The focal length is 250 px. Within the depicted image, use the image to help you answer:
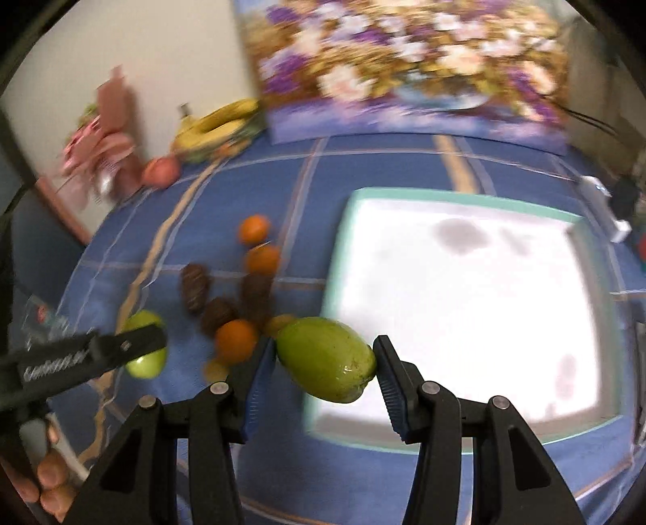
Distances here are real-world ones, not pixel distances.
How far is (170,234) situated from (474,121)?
1.728 feet

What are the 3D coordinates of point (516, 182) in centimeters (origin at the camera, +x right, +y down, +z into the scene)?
(26.6, -12.9, 24.2)

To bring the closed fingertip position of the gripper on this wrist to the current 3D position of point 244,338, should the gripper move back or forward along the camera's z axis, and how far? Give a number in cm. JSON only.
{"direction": "forward", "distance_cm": 5.8}

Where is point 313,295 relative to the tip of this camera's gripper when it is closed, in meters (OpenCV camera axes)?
(-0.008, -0.020, 0.098)

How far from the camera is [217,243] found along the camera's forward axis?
0.29 metres

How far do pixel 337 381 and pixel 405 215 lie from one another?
0.21 meters

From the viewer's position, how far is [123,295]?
0.948 ft

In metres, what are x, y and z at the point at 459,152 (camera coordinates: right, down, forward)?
(0.203, -0.184, 0.291)

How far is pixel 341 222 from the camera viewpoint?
0.26m

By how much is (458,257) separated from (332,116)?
0.31 metres

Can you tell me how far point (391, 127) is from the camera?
0.34 m

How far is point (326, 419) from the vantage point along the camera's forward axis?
6.54 inches

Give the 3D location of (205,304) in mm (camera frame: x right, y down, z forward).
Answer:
(-123, 29, 241)

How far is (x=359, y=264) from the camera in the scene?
0.23 m

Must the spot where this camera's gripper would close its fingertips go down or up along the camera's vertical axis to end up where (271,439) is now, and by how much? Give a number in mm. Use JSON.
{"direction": "down", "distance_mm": 93}

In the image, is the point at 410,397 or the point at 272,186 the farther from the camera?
the point at 272,186

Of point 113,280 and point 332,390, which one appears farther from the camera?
point 113,280

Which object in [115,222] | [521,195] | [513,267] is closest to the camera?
[513,267]

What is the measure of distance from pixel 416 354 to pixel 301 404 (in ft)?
0.32

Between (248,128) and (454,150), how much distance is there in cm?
36.8

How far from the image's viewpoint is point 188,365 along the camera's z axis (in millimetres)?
213

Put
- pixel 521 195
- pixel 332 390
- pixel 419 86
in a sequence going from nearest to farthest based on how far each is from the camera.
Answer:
pixel 332 390, pixel 521 195, pixel 419 86

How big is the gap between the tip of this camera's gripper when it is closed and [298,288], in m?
0.11

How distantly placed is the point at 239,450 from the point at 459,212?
31.3 cm

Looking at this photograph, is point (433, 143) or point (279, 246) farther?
point (433, 143)

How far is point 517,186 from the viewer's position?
0.24 meters

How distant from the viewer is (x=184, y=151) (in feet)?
1.32
